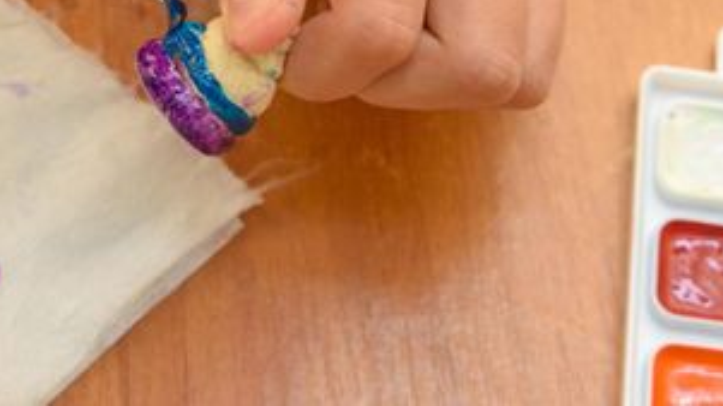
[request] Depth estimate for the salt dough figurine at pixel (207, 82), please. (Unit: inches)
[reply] Roughly 13.2 in
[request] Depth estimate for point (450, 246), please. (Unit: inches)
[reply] Roughly 14.1 in
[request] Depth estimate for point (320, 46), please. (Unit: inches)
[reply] Roughly 13.3 in
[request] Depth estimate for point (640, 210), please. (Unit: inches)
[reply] Roughly 14.2 in
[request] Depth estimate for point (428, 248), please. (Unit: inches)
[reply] Roughly 14.1 in
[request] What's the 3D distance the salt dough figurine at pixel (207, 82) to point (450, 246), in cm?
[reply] Roughly 5.6 cm
